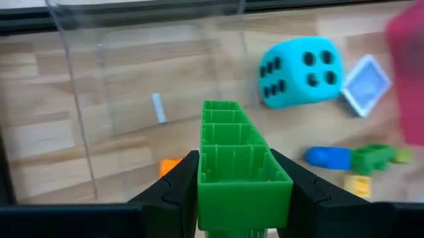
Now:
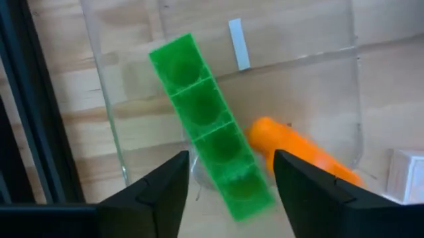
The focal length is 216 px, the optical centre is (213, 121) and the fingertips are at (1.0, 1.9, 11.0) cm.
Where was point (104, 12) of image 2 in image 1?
[59, 84]
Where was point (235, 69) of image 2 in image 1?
[156, 122]
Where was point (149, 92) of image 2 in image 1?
[95, 139]
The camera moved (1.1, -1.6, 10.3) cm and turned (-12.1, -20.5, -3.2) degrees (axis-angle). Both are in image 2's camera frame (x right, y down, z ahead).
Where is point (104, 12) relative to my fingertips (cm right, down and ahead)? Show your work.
Match in image 1: (59, 84)
Lens distortion: small
With the camera's turn undone = (59, 84) rotated by (12.1, 20.5, 3.2) degrees = (153, 39)
Disparity in x = 153 - 104 = 49 px
Pixels from centre = 153 - 213 = -60 px
Depth = (focal length * move right - pixels from centre * move ahead) / disparity = (216 * 1.1 - (-60) * 10.3) / 49 = (237.6 - (-618)) / 49 = 855.6 / 49 = 17.5 cm
Right of the camera: about -9.0 cm
Down from the camera: about -9.0 cm
From the fingertips = (right, down, depth) - fingertips = (-9.0, -9.0, 17.5) - (1.0, 1.9, 11.0) = (-10.0, -10.9, 6.5) cm
Would closing now pinch that exact spot? no
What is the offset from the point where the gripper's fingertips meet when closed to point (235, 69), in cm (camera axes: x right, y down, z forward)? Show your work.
Match in image 1: (156, 122)
Lens distortion: small
With the camera's turn undone = (156, 122) rotated by (12.1, 20.5, 3.2) degrees = (236, 75)
Disparity in y = 75 - 69 = 6 px, too small to triangulate
Estimated depth: about 17.6 cm
Right of the camera = (x - centre x) * depth / focal length = (235 - 213) * 17.6 / 216 = 1.8 cm
Down from the camera = (y - centre y) * depth / focal length = (69 - 121) * 17.6 / 216 = -4.2 cm
From the fingertips = (right, down, depth) - fingertips = (1.8, -4.2, 17.6) - (1.0, 1.9, 11.0) = (0.8, -6.1, 6.6) cm
Would closing now pinch that exact spot? no
